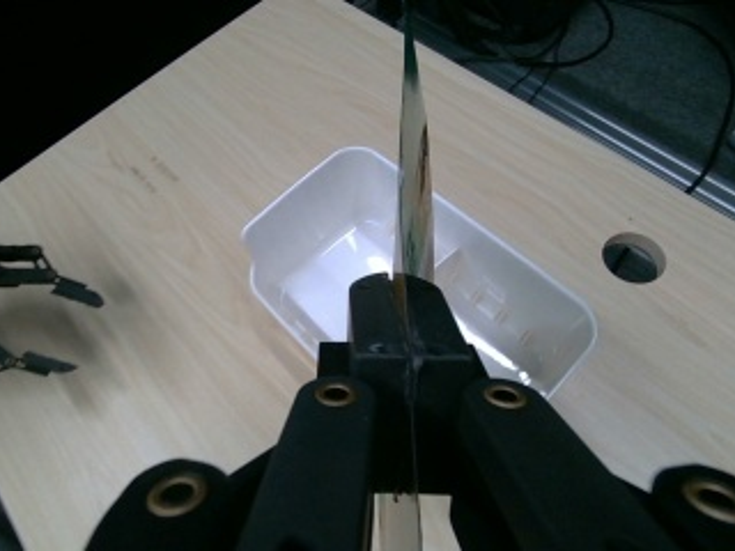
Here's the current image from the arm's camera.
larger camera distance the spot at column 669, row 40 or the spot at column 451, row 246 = The spot at column 669, row 40
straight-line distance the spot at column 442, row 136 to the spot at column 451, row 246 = 16.8cm
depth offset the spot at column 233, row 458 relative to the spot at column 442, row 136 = -12.7cm
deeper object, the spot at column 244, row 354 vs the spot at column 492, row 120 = The spot at column 492, row 120
